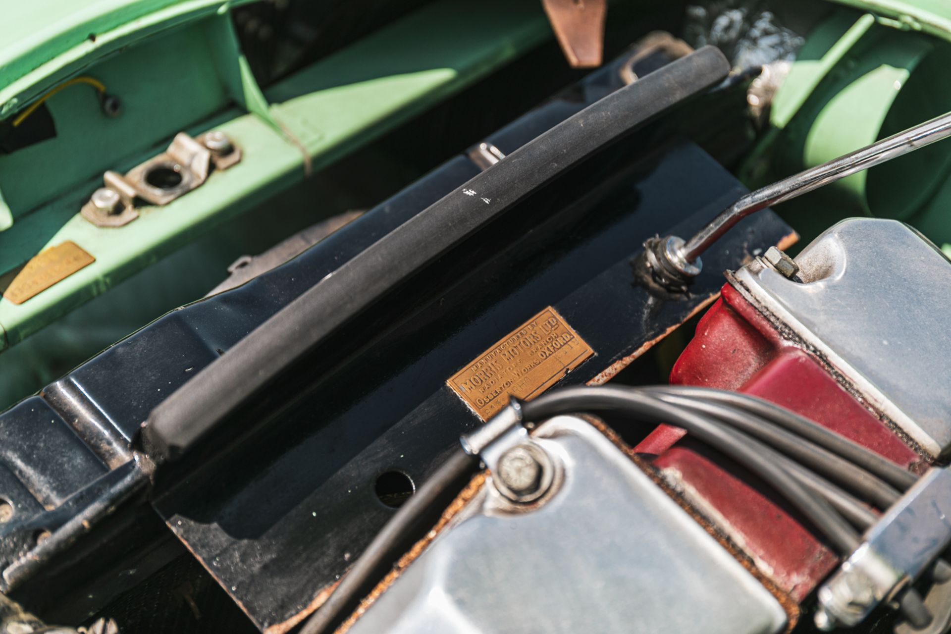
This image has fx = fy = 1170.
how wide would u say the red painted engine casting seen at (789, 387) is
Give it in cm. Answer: About 16.7 centimeters.
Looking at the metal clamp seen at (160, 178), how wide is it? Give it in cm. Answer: About 3.3 centimeters.
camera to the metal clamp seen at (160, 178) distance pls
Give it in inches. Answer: About 32.6 inches.
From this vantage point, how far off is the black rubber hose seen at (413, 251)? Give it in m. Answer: About 0.637 meters.
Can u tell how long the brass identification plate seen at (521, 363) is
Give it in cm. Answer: About 7.8 centimeters.
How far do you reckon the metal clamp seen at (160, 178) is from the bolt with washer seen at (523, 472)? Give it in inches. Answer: About 16.0 inches.
